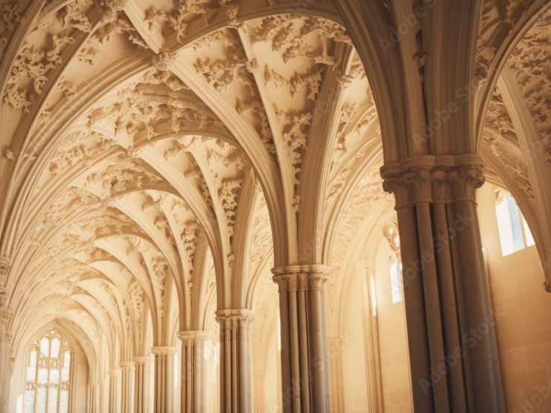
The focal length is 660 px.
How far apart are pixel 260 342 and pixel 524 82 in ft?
57.5

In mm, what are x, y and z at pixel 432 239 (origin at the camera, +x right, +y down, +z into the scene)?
(1759, 368, 7500)

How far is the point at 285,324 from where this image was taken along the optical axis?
1254 cm

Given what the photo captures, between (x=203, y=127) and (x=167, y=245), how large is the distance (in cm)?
660

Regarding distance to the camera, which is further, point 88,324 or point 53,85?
point 88,324

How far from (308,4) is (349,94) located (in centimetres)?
293

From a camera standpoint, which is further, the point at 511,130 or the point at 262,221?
the point at 262,221

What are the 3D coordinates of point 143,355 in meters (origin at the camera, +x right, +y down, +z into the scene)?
(-5.46, 6.15, 27.26)

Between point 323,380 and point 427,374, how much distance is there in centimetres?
531

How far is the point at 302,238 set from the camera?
1299 centimetres

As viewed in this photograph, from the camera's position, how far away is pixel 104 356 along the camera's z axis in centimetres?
3817

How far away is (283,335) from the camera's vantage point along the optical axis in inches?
495

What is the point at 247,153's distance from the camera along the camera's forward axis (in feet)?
43.8

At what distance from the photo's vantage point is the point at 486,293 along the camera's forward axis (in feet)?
24.0

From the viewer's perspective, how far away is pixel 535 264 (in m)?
14.1

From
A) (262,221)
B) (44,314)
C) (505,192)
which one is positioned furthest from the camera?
(44,314)

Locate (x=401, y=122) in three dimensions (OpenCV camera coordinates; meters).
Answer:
(1.54, -1.02, 8.18)

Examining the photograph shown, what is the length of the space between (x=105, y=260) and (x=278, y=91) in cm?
1357

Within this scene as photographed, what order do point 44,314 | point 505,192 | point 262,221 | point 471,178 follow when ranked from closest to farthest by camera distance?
point 471,178, point 505,192, point 262,221, point 44,314

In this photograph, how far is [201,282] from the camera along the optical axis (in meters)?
19.3

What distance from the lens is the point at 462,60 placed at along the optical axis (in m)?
7.98

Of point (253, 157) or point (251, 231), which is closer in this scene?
point (253, 157)

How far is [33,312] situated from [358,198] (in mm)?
19725
